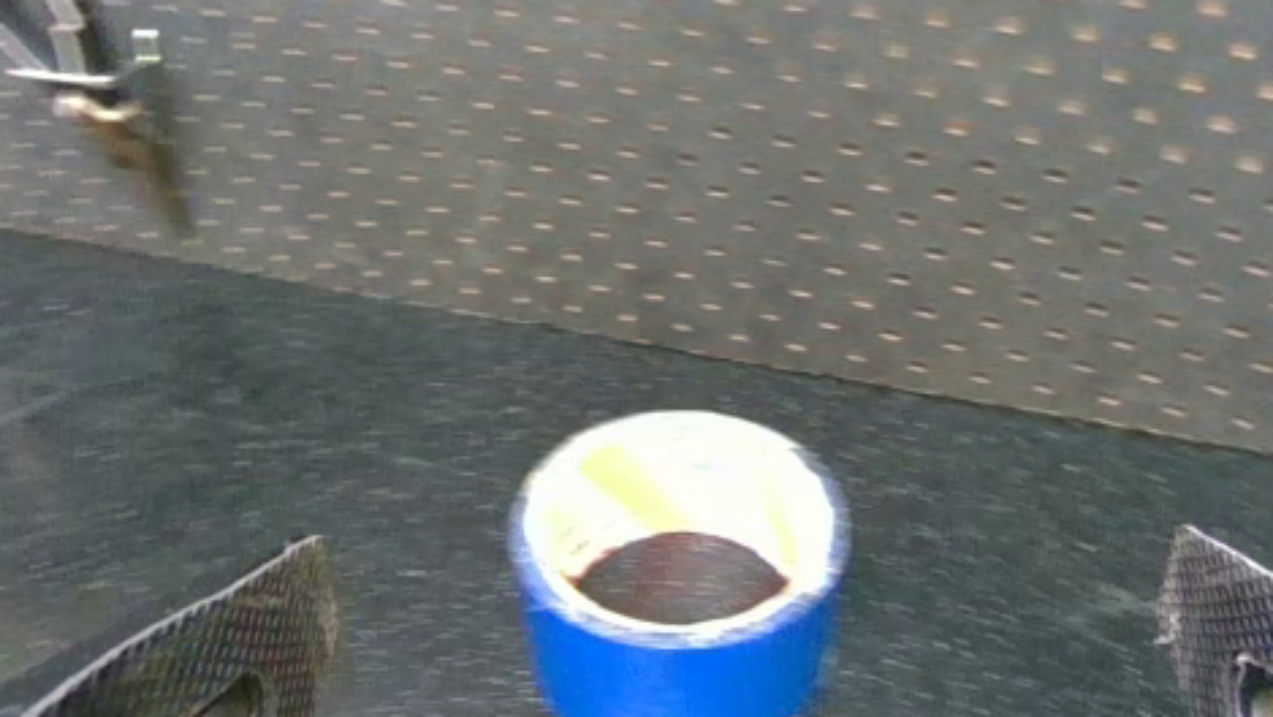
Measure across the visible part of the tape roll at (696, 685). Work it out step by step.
Physical size ≈ 8.5 cm
Edge pixels: (519, 582), (840, 582)
Apparent size = 840 - 519 = 321 px
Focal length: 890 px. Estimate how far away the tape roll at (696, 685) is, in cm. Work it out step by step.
Depth = focal length · physical size / apparent size = 890 · 8.5 / 321 = 23.6 cm
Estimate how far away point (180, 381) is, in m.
0.369
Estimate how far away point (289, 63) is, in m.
0.390
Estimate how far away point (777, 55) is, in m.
0.336
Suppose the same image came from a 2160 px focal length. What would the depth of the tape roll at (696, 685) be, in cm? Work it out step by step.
Depth = focal length · physical size / apparent size = 2160 · 8.5 / 321 = 57.2 cm
